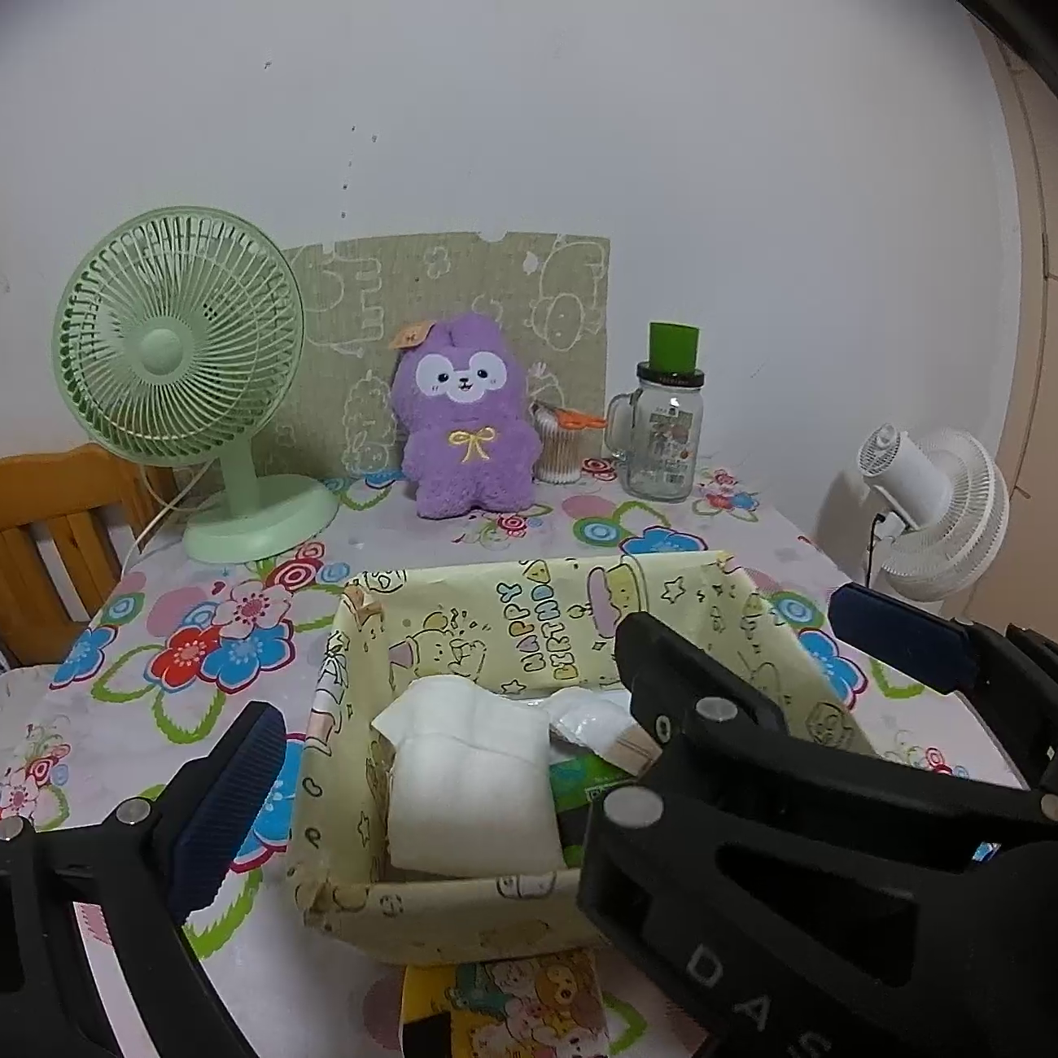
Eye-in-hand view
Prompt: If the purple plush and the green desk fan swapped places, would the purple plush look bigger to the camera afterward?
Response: yes

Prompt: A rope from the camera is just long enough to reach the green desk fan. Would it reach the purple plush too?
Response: no

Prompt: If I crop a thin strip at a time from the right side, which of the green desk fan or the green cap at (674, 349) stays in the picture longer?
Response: the green desk fan

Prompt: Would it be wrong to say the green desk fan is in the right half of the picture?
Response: yes

